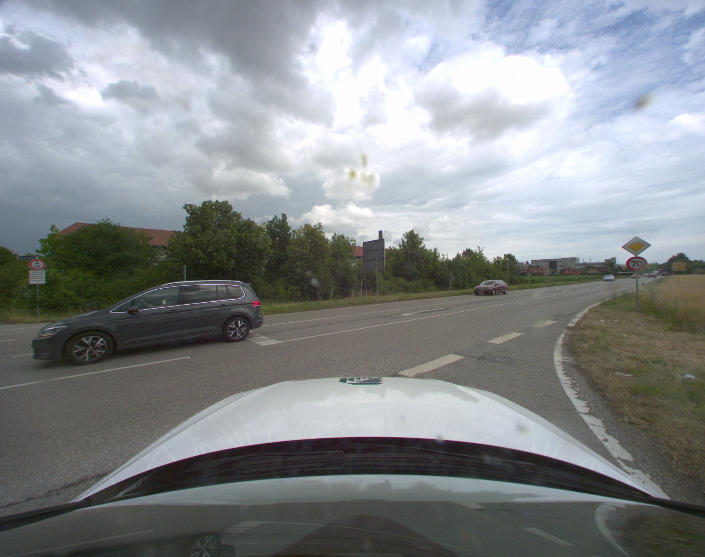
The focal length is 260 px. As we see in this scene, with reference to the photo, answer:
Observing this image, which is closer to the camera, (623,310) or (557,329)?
(557,329)

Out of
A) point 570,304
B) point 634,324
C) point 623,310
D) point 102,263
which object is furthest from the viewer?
point 102,263

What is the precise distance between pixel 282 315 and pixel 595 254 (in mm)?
14769

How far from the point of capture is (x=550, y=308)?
12608 mm

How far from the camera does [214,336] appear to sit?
6.84 meters

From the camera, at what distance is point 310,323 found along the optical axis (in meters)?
10.3

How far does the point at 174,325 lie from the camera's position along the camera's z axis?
622 cm

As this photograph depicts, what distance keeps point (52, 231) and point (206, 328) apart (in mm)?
28075

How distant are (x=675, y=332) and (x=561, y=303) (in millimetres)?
8486

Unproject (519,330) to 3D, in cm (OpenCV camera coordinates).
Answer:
(453, 146, 736)

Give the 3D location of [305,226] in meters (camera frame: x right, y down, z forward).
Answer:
(-5.16, -5.00, 26.37)

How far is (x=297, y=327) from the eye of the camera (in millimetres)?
9274

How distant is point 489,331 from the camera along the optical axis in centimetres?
735

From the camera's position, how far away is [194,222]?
20065mm

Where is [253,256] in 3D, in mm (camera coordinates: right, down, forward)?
(-8307, -1596, 21017)

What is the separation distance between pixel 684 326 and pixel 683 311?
52.1 inches

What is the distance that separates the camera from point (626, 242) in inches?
453

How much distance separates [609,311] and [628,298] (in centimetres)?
613

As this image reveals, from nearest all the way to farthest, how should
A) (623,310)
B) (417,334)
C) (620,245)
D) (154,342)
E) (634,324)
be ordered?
(154,342) < (417,334) < (634,324) < (623,310) < (620,245)

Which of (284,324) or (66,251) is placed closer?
(284,324)

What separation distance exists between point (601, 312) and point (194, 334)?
13925 millimetres

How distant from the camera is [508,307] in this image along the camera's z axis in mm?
13759

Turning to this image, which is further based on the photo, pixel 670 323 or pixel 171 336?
pixel 670 323
